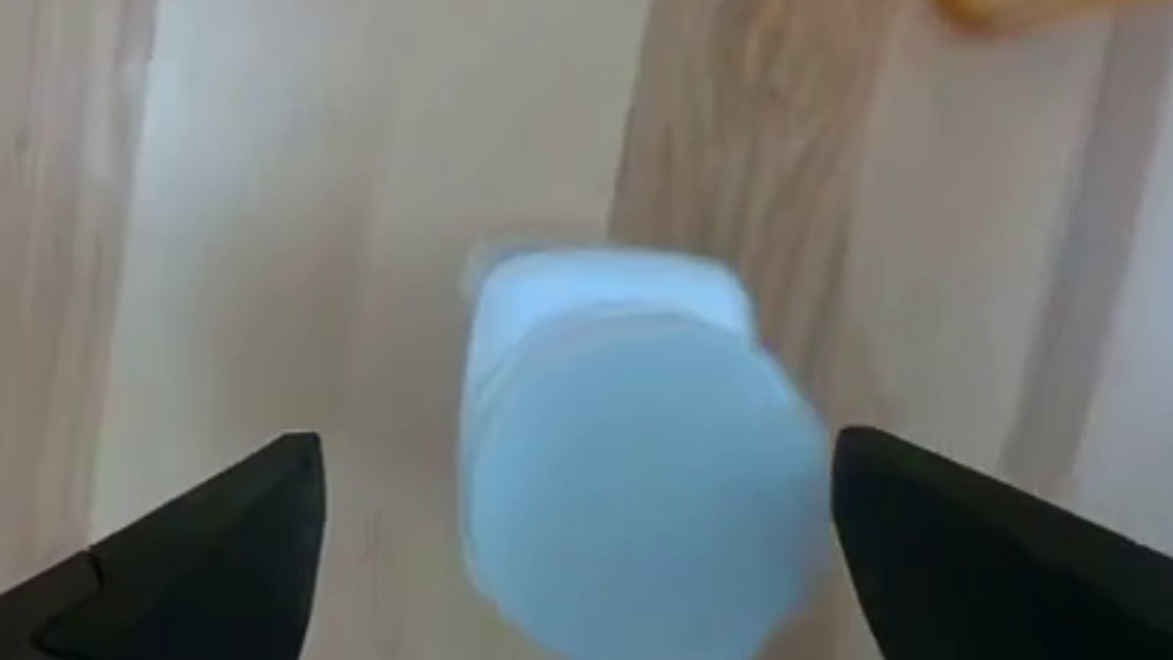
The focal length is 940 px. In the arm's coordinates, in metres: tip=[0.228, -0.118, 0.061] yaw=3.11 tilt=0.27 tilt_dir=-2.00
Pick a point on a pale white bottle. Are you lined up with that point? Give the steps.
Pale white bottle: pixel (641, 430)
Spot straight below the gripper: (579, 477)
Error right in the picture ≈ 0.005 m
Error up in the picture ≈ 0.008 m
Picture right, in the arm's axes = (cos(yaw), sin(yaw)) = (cos(3.11), sin(3.11)) = (-1.000, 0.032)
Picture up, in the arm's axes = (-sin(yaw), cos(yaw)) = (-0.032, -1.000)
Move = error right × picture right + error up × picture up = 0.005 × (-1.000, 0.032) + 0.008 × (-0.032, -1.000) = (-0.005, -0.008) m
Target = tip + move = (0.228, -0.118) + (-0.005, -0.008) = (0.223, -0.126) m
Length of the move = √((-0.005)² + (-0.008)²) = 0.009 m
Lined up (within 0.02 m)? 0.009 < 0.02, so yes
